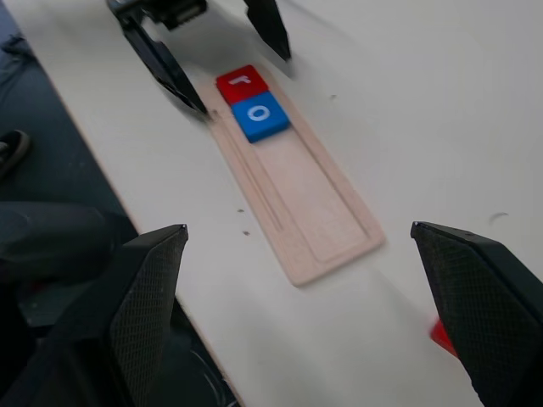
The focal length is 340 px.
What's the range from the camera to point <155, 300>?
a) 76 mm b) 139 mm c) 42 mm d) 23 mm
a) 76 mm
How far does point <181, 62> lie from the point of view of this shot?
a) 127 mm b) 1115 mm c) 262 mm d) 541 mm
c) 262 mm
Point <69, 16> — depth?
a) 303 mm b) 632 mm
a) 303 mm
Are the camera and point <159, 92> separated by more than 400 mm?
a) Yes b) No
b) No
Along the viewing direction, how far away is point <265, 89>?
a) 242 mm b) 387 mm
a) 242 mm
Work out how far point <79, 52> is from the camera's viewpoint.
a) 1245 mm b) 459 mm c) 756 mm d) 279 mm
d) 279 mm
